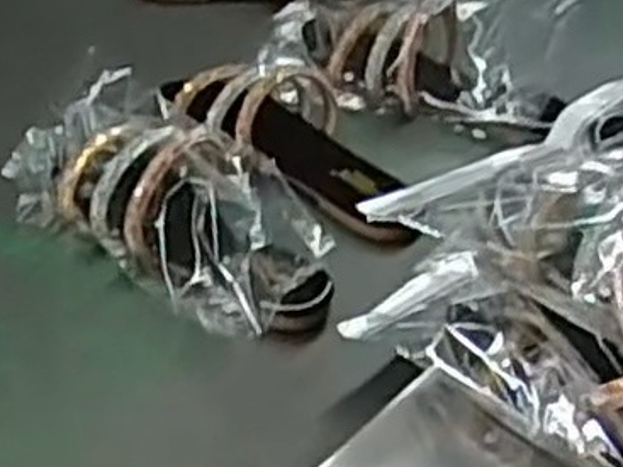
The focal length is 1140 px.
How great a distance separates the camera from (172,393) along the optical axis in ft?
2.181

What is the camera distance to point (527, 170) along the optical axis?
66.6cm

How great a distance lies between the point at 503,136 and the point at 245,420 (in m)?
0.395

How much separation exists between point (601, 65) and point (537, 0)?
31.7cm

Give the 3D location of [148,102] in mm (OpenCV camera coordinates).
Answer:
(-121, -96, 845)

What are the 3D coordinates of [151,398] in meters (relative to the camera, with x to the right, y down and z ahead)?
(-0.094, 0.097, 0.662)

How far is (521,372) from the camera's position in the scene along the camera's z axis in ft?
2.114

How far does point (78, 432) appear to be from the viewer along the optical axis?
63.5cm

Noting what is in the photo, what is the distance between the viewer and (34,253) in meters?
0.764

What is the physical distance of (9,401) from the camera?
2.145 ft

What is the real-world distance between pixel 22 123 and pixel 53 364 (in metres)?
0.268

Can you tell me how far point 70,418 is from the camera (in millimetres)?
644

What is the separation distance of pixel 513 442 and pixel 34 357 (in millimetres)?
287

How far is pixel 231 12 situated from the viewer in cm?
108.7

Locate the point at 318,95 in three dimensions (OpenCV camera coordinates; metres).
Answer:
(0.004, -0.107, 0.917)

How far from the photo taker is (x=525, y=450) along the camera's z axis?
64.9 cm
